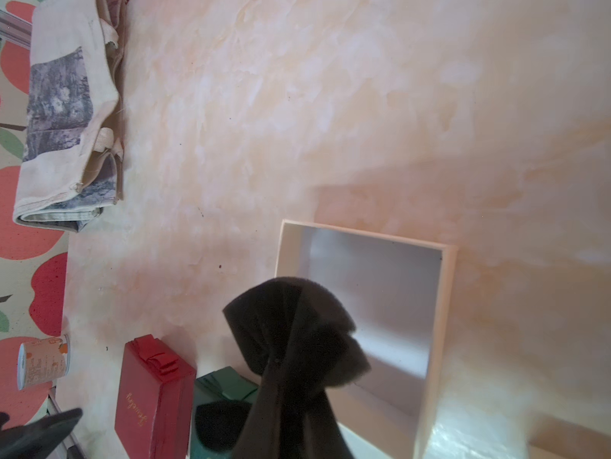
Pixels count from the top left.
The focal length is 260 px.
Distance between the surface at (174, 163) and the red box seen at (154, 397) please Roughly 21.9 centimetres.
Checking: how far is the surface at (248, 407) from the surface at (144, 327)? Roughly 24.8 centimetres.
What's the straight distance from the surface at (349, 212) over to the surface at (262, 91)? ~12.7 centimetres
